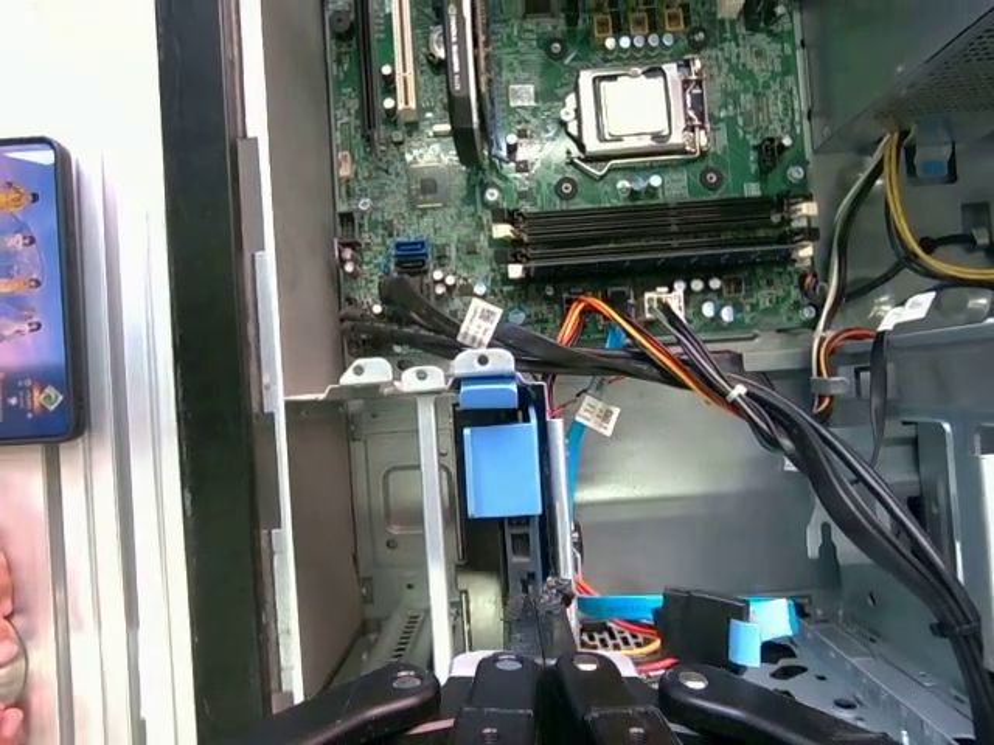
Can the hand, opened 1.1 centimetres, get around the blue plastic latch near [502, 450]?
no
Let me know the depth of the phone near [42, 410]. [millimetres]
around 328 millimetres
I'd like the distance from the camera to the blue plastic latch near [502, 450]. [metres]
around 0.175 metres
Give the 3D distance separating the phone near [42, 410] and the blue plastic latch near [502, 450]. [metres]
around 0.290 metres
